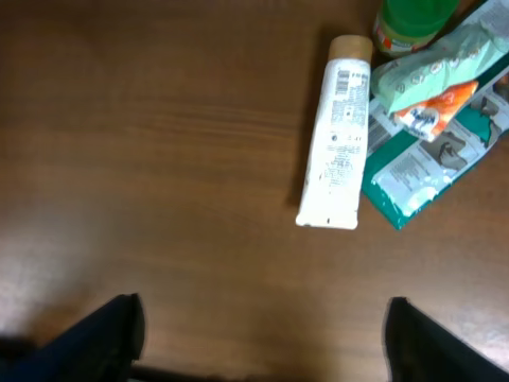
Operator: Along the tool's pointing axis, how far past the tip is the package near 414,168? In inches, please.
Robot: ~11.5 in
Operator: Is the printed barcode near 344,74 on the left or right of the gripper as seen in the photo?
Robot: Right
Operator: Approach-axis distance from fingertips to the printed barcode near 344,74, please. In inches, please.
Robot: ~12.6 in
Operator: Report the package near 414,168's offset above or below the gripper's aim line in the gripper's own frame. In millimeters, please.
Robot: Down: 67 mm
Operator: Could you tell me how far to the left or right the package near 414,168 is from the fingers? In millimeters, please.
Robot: Right: 177 mm
